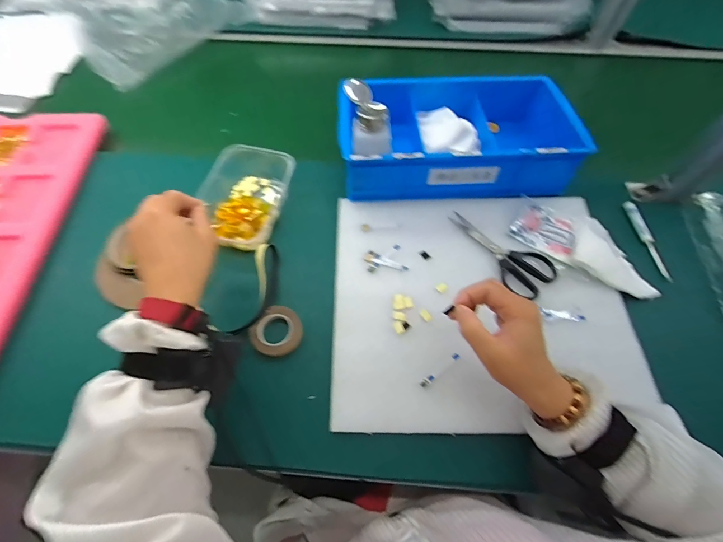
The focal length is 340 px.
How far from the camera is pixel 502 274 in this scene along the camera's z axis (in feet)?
1.467

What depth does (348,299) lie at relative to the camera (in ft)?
1.457

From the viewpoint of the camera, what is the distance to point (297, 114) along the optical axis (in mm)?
877

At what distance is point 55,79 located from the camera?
0.686m

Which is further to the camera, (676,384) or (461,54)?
(461,54)

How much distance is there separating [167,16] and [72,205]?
54.6 centimetres

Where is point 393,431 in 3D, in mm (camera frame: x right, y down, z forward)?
(36, 179, 376)

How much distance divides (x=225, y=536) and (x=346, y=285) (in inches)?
11.17

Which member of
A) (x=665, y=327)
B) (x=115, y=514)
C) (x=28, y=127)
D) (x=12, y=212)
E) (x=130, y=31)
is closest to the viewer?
(x=115, y=514)

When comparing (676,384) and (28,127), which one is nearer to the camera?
(676,384)

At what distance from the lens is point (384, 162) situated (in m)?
0.457

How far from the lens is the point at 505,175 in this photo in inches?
19.29

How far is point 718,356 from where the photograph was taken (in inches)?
16.10

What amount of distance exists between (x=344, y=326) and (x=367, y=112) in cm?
27.9

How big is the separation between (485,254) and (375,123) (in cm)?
23.2

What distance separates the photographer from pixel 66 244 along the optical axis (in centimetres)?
50.1

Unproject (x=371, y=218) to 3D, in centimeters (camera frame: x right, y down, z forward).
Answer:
(1.5, -7.9, 50.7)

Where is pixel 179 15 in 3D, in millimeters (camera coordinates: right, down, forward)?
(-422, -591, 780)

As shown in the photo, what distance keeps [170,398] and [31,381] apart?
29.1 centimetres

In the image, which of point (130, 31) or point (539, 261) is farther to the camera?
point (130, 31)

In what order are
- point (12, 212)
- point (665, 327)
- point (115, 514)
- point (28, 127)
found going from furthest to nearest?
point (28, 127), point (12, 212), point (665, 327), point (115, 514)

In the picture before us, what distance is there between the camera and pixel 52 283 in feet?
1.550

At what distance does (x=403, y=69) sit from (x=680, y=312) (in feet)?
2.451
